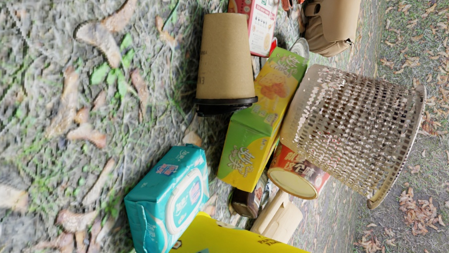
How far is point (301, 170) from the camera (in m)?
0.836
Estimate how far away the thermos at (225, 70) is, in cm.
64.5
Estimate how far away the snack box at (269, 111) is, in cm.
78.5
